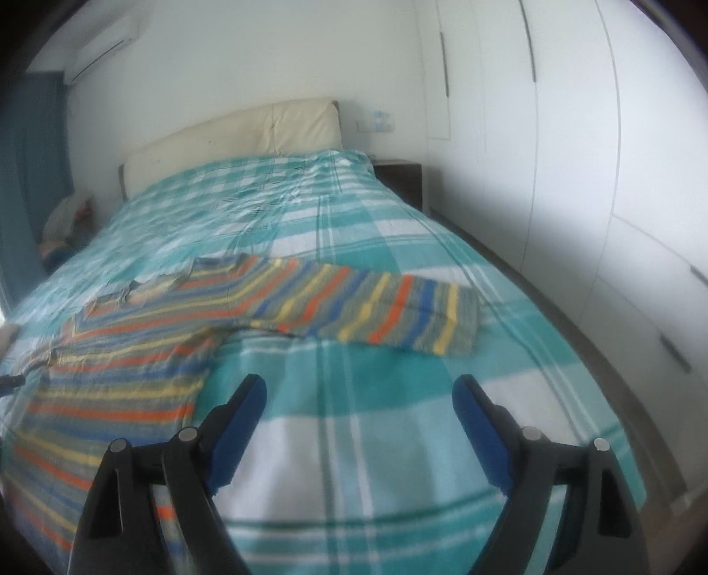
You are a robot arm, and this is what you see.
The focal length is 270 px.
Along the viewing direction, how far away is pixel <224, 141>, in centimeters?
127.0
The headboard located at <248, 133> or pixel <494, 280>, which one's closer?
pixel <494, 280>
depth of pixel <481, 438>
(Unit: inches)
3.1
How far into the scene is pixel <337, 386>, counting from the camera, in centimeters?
19.7
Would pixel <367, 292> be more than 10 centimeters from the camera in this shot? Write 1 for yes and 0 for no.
1
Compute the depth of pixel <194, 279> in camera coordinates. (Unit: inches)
14.3
